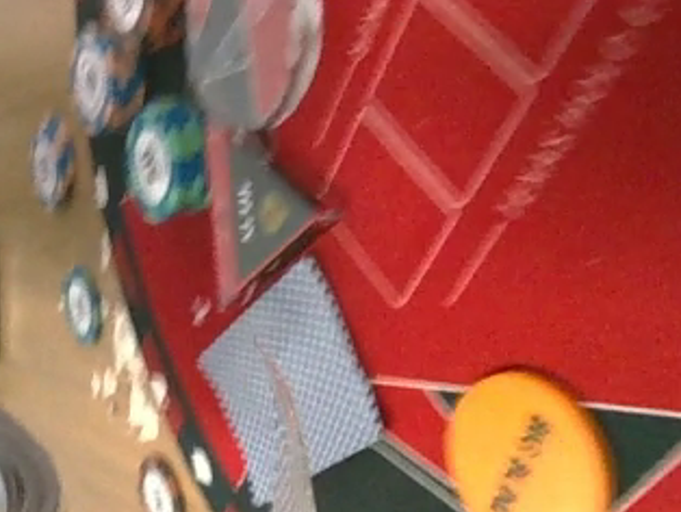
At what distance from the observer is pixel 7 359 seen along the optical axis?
21.18 inches

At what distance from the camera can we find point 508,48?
0.20m

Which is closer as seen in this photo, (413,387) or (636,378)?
(636,378)

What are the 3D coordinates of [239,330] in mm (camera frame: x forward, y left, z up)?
(301, 36, -27)

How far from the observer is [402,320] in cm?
24.3

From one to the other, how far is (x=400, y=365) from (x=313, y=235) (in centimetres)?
5.0

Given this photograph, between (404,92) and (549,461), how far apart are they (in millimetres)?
103

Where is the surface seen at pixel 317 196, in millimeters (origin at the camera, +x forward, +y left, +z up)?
(266, 7, 18)

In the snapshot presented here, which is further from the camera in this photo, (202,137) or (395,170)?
(202,137)

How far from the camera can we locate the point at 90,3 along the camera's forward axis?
369 mm

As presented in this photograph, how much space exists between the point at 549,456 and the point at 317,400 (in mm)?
91

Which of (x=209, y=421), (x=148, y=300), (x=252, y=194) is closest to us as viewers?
(x=252, y=194)

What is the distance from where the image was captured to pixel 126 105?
0.34 meters

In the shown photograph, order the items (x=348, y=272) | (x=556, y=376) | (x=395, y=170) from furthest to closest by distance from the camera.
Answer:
(x=348, y=272) → (x=395, y=170) → (x=556, y=376)

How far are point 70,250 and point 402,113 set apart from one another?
0.830ft

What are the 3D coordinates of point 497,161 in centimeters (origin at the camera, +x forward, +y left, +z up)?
(21.1, -3.8, 2.3)

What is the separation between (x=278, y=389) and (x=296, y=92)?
0.310 ft

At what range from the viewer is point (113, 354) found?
1.334 ft

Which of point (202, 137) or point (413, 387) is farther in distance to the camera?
point (202, 137)

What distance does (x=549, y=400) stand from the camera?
0.20 m

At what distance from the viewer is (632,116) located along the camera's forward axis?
18.2cm

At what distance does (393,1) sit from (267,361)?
0.13 metres

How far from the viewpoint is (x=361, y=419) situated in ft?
0.84
